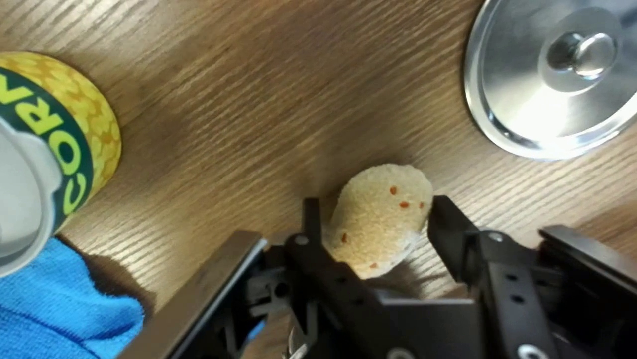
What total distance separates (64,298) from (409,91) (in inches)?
7.83

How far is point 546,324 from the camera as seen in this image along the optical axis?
0.077 m

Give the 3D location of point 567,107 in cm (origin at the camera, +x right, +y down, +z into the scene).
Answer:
(11.3, -3.3, 16.7)

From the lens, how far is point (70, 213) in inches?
4.95

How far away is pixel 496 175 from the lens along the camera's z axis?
0.182 meters

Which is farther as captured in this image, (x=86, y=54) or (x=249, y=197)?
(x=249, y=197)

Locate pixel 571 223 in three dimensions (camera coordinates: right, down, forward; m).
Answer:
(0.137, 0.023, 0.198)

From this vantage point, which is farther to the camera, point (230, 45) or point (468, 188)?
point (468, 188)

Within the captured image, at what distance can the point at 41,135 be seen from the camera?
0.108m

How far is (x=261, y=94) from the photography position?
0.156 meters

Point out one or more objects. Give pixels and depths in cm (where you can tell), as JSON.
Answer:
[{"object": "toy", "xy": [380, 219], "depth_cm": 14.8}, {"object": "knob", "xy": [595, 55], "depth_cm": 15.6}, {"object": "pot", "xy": [297, 345]}]

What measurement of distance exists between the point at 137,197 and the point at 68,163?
0.184 feet

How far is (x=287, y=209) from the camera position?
0.591 feet

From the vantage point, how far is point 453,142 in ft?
0.566

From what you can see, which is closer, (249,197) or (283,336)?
(249,197)

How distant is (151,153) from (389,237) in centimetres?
11.0

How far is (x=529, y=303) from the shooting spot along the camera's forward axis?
0.282 feet

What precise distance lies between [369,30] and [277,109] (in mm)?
50
